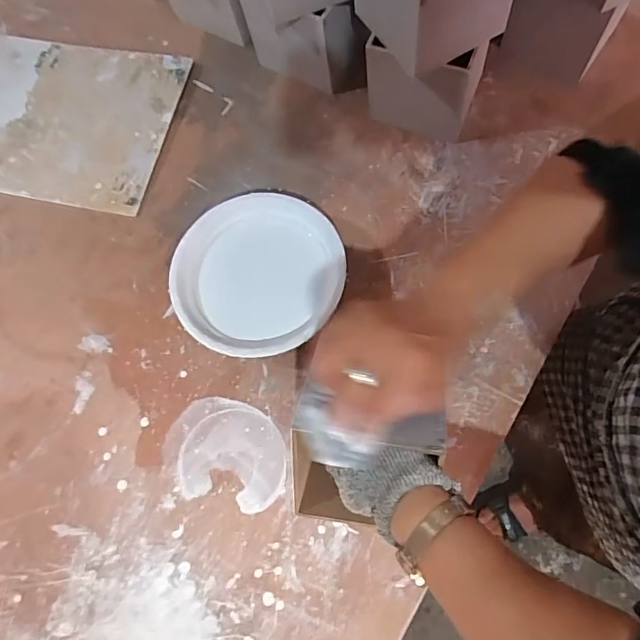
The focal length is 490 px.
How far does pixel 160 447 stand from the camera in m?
0.51

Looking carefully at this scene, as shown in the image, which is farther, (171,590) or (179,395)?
(179,395)

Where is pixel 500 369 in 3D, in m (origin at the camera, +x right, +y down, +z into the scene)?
(0.186, 0.051, 0.491)

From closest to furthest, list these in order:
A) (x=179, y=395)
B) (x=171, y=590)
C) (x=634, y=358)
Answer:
(x=634, y=358) → (x=171, y=590) → (x=179, y=395)

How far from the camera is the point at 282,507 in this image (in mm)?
479

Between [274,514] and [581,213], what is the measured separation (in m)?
0.37

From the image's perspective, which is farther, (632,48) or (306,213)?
(632,48)

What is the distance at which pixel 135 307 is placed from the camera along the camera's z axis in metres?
0.57

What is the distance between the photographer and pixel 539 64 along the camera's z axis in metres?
0.56

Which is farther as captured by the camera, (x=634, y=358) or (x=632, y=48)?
(x=632, y=48)

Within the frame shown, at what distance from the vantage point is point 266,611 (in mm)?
455

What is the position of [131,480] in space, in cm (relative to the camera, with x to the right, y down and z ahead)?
(-18.3, 15.8, 50.6)

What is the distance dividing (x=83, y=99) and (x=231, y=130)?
19.8 cm

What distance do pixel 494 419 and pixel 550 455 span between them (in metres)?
0.72

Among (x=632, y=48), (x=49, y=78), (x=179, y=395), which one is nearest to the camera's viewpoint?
(x=179, y=395)

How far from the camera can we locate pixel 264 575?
46.3 centimetres

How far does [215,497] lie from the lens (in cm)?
49.1

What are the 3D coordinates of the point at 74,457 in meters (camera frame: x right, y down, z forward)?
(-0.243, 0.138, 0.520)

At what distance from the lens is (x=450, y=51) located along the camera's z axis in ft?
1.55

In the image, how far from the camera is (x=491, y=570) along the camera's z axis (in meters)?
0.28

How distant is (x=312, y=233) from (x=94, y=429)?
11.80 inches

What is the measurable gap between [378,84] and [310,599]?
52.3cm

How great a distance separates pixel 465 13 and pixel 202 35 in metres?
0.38
